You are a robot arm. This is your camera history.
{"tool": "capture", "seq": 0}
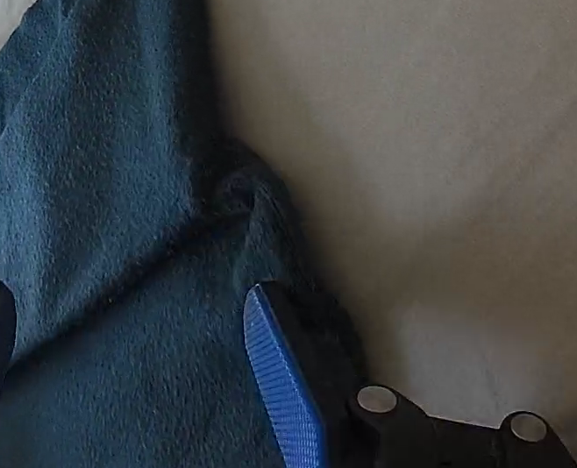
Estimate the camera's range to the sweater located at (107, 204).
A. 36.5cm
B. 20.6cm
B.

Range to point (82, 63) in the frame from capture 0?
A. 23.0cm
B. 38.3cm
A.

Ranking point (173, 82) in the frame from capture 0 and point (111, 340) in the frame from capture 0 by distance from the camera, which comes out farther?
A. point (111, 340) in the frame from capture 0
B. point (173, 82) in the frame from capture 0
A.

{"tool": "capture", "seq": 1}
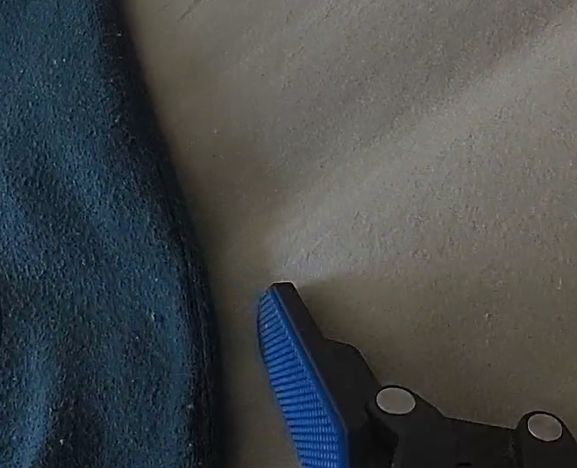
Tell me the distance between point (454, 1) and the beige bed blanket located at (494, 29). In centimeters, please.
1.5cm.

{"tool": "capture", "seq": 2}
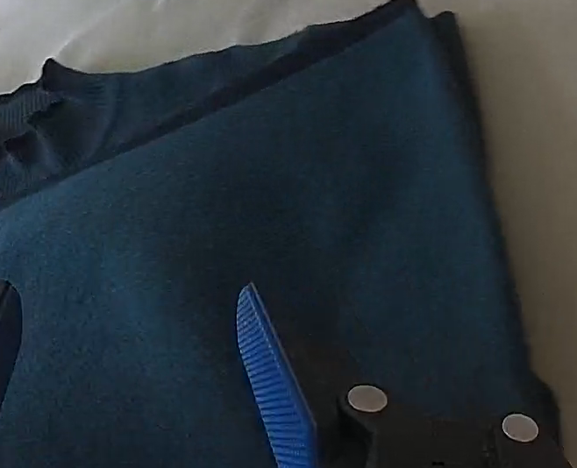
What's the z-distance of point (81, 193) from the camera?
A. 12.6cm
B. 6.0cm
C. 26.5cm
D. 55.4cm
C.

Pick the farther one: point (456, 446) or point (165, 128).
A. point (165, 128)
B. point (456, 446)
A.

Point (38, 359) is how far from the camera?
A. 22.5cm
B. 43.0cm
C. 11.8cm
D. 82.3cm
A.

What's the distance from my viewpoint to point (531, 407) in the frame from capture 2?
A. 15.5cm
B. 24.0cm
A.

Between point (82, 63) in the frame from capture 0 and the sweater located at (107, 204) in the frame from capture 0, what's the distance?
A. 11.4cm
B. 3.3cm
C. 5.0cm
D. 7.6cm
D.

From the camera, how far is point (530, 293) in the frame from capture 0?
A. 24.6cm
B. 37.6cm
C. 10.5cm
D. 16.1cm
C.

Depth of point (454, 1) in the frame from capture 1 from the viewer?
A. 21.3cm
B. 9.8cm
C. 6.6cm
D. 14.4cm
D.

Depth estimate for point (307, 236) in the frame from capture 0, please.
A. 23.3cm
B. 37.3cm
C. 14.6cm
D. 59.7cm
C.

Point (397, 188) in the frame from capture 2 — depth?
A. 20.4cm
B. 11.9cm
A.

